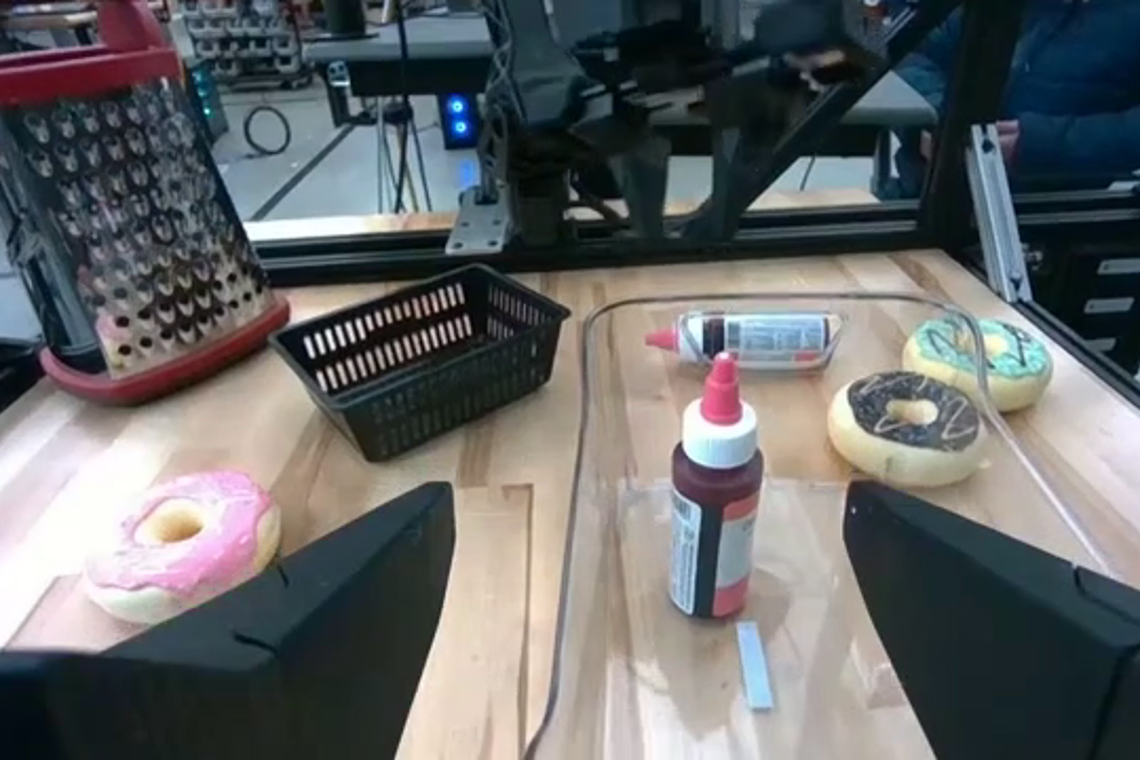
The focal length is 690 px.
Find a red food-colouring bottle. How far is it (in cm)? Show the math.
Location: (716, 457)
Endpoints: (674, 484), (760, 486)
Span in pixels = sqrt((760 - 674)^2 + (486 - 484)^2) = 86 px
Actual span: about 3.2 cm
Distance = focal length * actual span / span in pixels = 690 * 3.2 / 86 = 25.7 cm
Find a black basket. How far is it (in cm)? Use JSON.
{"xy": [364, 357], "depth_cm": 45.6}
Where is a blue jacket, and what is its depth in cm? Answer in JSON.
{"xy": [1115, 55], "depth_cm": 101.6}
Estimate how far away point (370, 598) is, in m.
0.075
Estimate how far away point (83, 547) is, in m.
0.346
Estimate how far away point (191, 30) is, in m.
4.692
